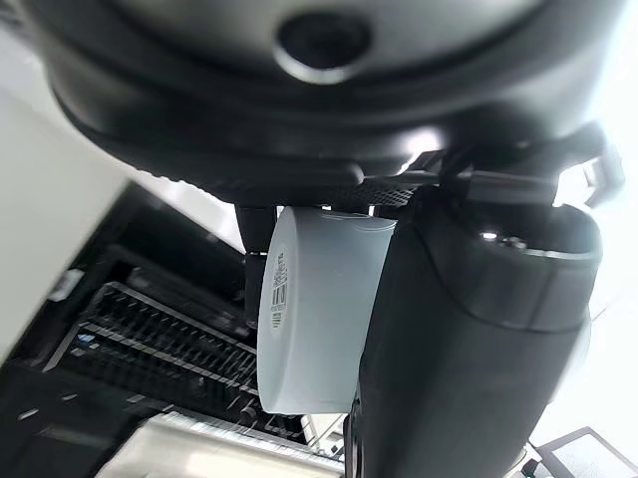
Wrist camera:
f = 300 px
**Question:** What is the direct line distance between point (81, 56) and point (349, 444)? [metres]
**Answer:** Roughly 0.111 meters.

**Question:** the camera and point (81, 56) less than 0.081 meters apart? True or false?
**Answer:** true

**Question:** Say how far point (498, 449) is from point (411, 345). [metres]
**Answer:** Estimated: 0.033 meters.

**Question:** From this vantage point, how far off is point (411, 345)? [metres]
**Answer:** It's 0.068 meters away.

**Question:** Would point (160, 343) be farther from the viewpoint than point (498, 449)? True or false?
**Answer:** true

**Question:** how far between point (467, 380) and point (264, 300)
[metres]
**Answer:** ~0.080 meters

